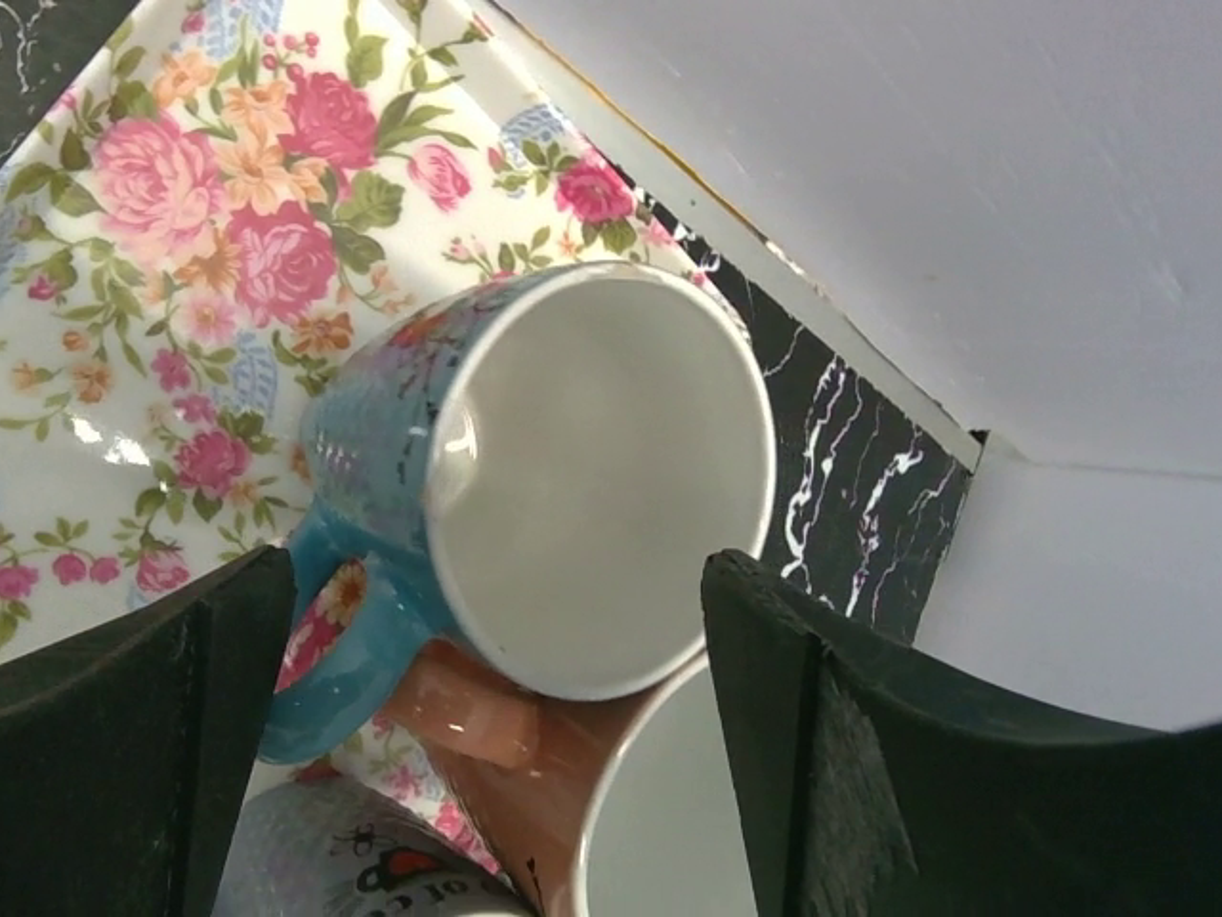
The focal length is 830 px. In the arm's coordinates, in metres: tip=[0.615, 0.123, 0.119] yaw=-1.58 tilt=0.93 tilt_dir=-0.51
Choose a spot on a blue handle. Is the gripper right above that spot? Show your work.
Blue handle: pixel (329, 702)
Spot straight below the gripper: (317, 507)
Error right in the image ≈ -0.027 m
Error up in the image ≈ -0.022 m
Image right, in the arm's axes = (cos(yaw), sin(yaw)) = (cos(-1.58), sin(-1.58)) = (-0.009, -1.000)
Image up, in the arm's axes = (-sin(yaw), cos(yaw)) = (1.000, -0.009)
Move = error right · image right + error up · image up = -0.027 · (-0.009, -1.000) + (-0.022) · (1.000, -0.009) = (-0.022, 0.027) m
Target = tip + move = (0.615, 0.123) + (-0.022, 0.027) = (0.593, 0.150) m
Length of the move = √((-0.022)² + 0.027²) = 0.035 m
Lined up (within 0.02 m)? 0.035 ≥ 0.02, so no
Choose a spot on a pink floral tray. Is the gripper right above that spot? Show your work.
Pink floral tray: pixel (300, 161)
Spot straight below the gripper: (317, 507)
Error right in the image ≈ -0.003 m
Error up in the image ≈ 0.092 m
Image right, in the arm's axes = (cos(yaw), sin(yaw)) = (cos(-1.58), sin(-1.58)) = (-0.009, -1.000)
Image up, in the arm's axes = (-sin(yaw), cos(yaw)) = (1.000, -0.009)
Move = error right · image right + error up · image up = -0.003 · (-0.009, -1.000) + 0.092 · (1.000, -0.009) = (0.092, 0.002) m
Target = tip + move = (0.615, 0.123) + (0.092, 0.002) = (0.707, 0.125) m
Length of the move = √(0.092² + 0.002²) = 0.092 m
Lined up (within 0.02 m)? 0.092 ≥ 0.02, so no
